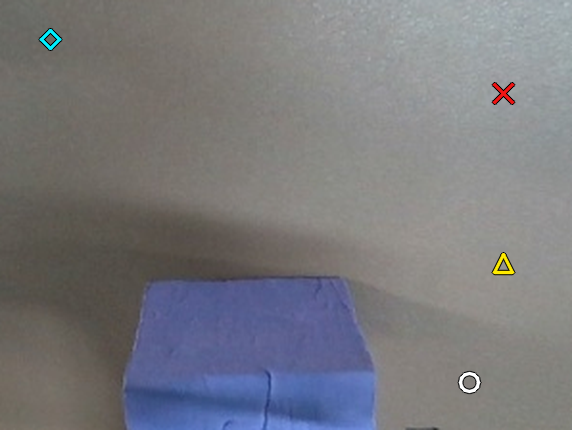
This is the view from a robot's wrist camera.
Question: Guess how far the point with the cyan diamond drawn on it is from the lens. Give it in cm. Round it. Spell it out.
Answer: Twenty-one centimetres.

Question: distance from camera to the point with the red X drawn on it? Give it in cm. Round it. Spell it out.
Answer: Twenty-two centimetres.

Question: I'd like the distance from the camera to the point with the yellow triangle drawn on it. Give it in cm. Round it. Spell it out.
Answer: Twenty-three centimetres.

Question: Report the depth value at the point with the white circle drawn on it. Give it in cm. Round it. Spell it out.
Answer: Twenty-five centimetres.

